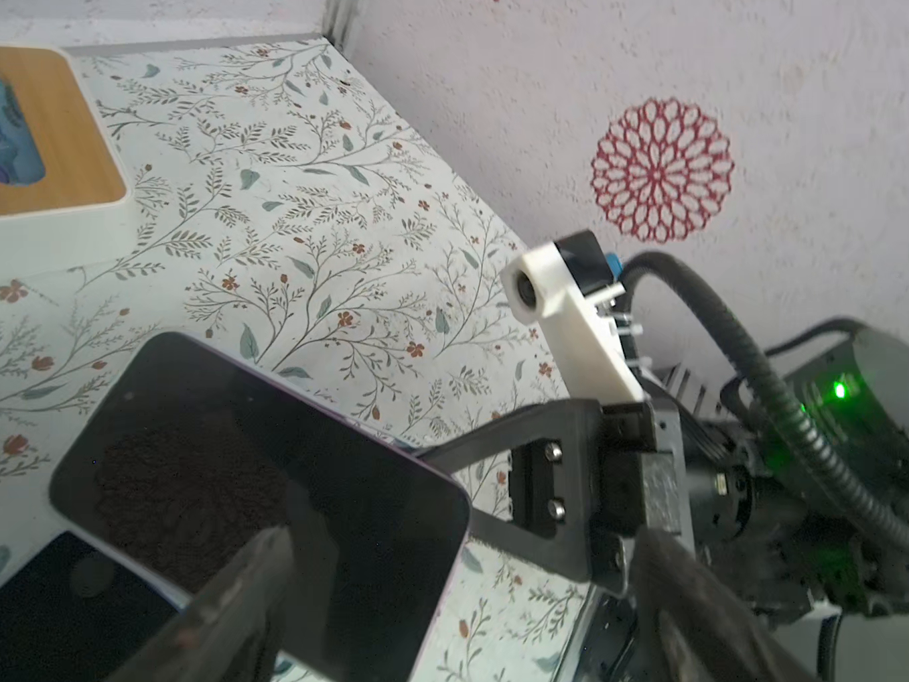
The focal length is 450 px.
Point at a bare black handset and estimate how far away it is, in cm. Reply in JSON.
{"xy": [207, 455], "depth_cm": 16.4}
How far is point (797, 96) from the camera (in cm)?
46.6
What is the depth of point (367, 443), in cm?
17.2
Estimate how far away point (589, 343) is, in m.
0.216
